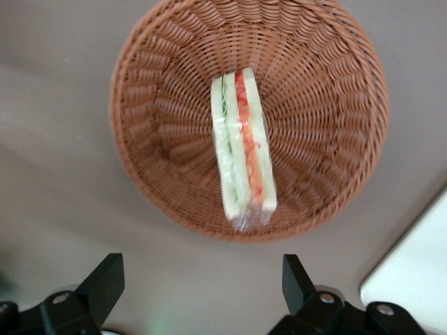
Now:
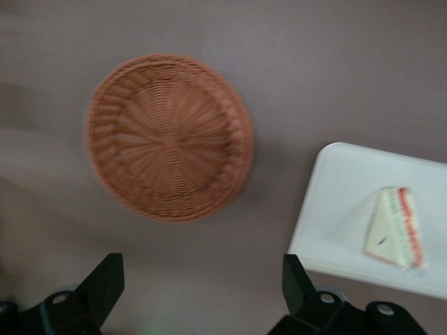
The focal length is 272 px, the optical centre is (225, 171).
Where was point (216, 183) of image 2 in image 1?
[294, 195]
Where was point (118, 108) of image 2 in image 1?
[165, 60]
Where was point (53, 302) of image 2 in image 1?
on the gripper
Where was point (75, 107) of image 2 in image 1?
[95, 45]
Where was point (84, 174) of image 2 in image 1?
[100, 148]
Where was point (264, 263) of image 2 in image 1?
hidden
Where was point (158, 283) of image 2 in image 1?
[183, 291]
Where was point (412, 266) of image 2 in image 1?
out of view
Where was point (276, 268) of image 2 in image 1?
hidden
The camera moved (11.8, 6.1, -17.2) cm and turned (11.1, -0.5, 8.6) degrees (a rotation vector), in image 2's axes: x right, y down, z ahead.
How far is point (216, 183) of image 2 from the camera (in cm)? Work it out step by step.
In image 1: (294, 195)
Lens distortion: small
With the camera's turn undone = (294, 195) rotated by (-11.1, 0.5, -8.6) degrees = (306, 238)
Shift in x = 306 - 216 = 90 px
Pixels from centre = 306 - 225 = 81 px
Depth = (focal length * move right - pixels from centre * move ahead) / shift = (272 * 11.8 - 81 * (-17.2)) / 90 = (3209.6 - (-1393.2)) / 90 = 4602.8 / 90 = 51.1 cm
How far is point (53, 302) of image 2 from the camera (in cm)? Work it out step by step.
In image 1: it moves with the camera, so can't triangulate
Depth ~ 10.1 cm
